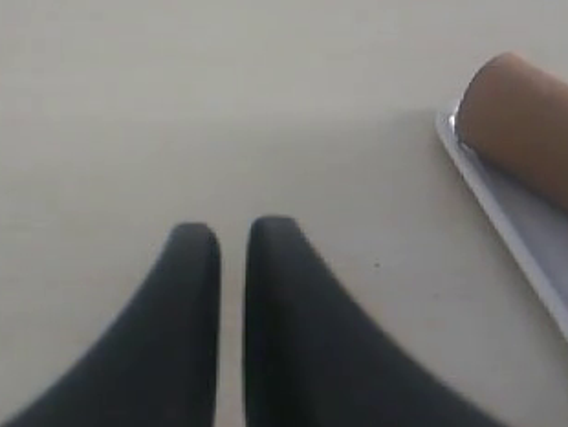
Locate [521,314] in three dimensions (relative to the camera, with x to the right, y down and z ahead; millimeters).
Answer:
(95, 39, 380)

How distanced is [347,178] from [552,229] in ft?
0.310

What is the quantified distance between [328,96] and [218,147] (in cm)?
7.8

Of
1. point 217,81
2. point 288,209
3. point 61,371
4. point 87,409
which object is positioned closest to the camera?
point 87,409

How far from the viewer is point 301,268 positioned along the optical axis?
0.104 metres

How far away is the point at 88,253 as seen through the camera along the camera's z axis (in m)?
0.379

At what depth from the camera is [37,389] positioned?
12.85 inches

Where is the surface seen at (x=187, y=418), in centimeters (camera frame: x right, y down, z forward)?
(-0.7, 1.6, 7.2)

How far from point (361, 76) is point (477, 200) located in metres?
0.114

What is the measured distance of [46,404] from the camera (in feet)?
0.242

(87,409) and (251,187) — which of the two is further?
(251,187)

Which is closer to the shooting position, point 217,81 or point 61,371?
point 61,371

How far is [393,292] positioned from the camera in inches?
14.98

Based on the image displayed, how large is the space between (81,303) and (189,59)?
0.628 ft

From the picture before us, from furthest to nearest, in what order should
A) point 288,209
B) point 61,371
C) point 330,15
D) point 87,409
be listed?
1. point 330,15
2. point 288,209
3. point 61,371
4. point 87,409

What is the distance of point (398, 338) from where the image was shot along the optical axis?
363 mm

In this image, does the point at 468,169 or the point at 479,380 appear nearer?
the point at 479,380

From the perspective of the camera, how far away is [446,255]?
1.318ft

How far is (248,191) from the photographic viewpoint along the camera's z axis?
42.1cm

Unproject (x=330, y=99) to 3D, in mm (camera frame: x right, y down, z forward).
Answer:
(26, -61, 487)

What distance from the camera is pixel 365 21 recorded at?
22.07 inches

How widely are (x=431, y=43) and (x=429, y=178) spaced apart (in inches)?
5.36

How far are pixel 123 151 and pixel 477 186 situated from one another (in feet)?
0.557
